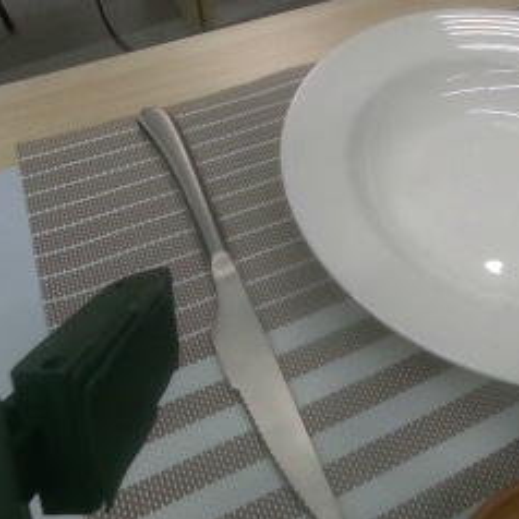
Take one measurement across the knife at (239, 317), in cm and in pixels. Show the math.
Real size ≈ 1.8 cm
Edges: (212, 329), (254, 311)
Apparent size = √((254 - 212)² + (329 - 311)²) = 46 px
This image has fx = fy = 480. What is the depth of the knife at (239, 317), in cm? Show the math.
Depth = focal length · real size / apparent size = 480 · 1.8 / 46 = 18.8 cm
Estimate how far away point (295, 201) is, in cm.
18.8
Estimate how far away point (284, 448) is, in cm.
17.1
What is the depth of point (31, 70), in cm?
107.3
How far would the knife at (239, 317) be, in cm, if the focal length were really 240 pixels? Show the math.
Depth = focal length · real size / apparent size = 240 · 1.8 / 46 = 9.4 cm
